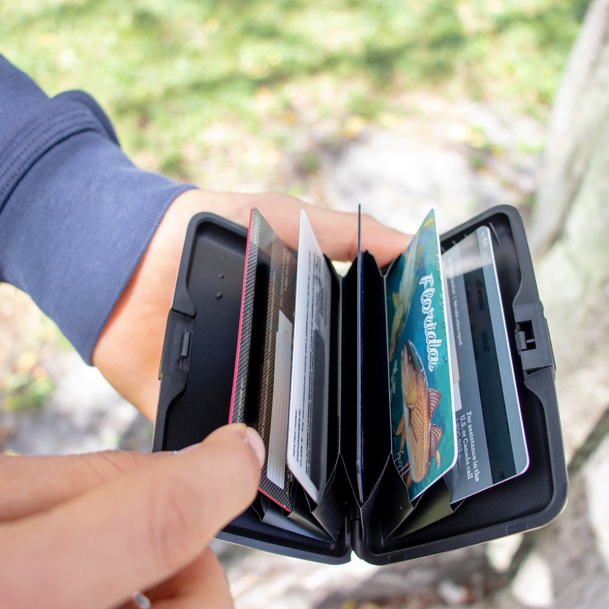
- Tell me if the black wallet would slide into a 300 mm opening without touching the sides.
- yes
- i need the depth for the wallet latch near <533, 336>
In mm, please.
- around 193 mm
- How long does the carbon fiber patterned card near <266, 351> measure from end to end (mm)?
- around 86 mm
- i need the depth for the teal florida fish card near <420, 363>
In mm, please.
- around 186 mm
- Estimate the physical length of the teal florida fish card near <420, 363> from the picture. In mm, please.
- around 81 mm
